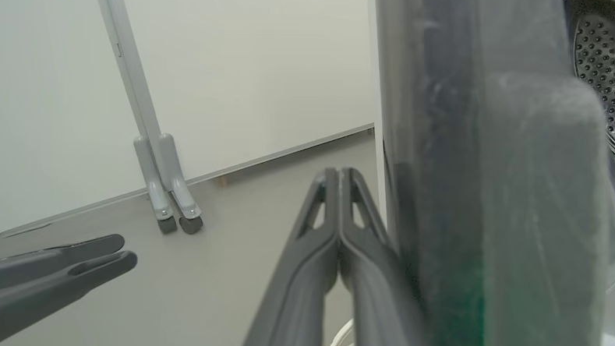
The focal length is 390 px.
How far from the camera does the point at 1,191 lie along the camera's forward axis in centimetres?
102.3

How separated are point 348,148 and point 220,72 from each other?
459 millimetres

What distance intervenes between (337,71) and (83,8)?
69.0cm

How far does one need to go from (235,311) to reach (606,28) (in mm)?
746

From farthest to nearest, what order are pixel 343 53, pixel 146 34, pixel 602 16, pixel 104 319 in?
pixel 343 53, pixel 146 34, pixel 104 319, pixel 602 16

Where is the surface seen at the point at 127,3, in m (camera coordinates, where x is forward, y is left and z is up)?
(0.923, 0.439, 0.413)

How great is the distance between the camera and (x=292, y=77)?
113.4cm

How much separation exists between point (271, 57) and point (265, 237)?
0.508 metres

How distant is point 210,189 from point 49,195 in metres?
0.422

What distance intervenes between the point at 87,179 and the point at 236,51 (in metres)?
0.541

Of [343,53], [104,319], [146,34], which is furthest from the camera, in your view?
[343,53]

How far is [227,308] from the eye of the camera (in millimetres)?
744

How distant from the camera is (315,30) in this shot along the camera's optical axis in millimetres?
1091

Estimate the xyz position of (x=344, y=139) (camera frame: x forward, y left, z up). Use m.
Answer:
(1.319, -0.129, 0.117)

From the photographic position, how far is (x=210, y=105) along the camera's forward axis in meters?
1.092

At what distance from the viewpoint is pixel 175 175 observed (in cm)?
112.9

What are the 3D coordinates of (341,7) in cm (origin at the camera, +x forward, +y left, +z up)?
(108.4, -9.7, 48.0)

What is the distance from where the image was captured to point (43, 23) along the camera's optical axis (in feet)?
2.939

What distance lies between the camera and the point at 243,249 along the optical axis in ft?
2.912

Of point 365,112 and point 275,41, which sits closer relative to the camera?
point 275,41

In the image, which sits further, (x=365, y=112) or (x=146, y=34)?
(x=365, y=112)

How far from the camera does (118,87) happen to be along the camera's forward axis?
101.2 centimetres
